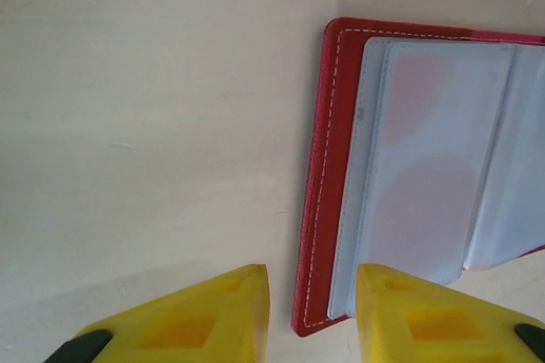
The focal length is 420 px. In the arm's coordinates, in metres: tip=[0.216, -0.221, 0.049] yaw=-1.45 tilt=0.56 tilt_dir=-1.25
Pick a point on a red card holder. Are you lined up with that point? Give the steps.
Red card holder: pixel (348, 34)
Going straight down, the gripper lands at: (251, 218)
Offset right in the image ~ 0.028 m
Offset up in the image ~ 0.051 m
Image right, in the arm's axes = (cos(yaw), sin(yaw)) = (cos(-1.45), sin(-1.45)) = (0.121, -0.993)
Image up, in the arm's axes = (-sin(yaw), cos(yaw)) = (0.993, 0.121)
Move = offset right * image right + offset up * image up = 0.028 * (0.121, -0.993) + 0.051 * (0.993, 0.121) = (0.054, -0.022) m
Goal = tip + move = (0.216, -0.221) + (0.054, -0.022) = (0.270, -0.243) m
Length of the move = sqrt(0.054**2 + (-0.022)**2) = 0.058 m
Lined up (within 0.02 m)? 0.058 >= 0.02, so no
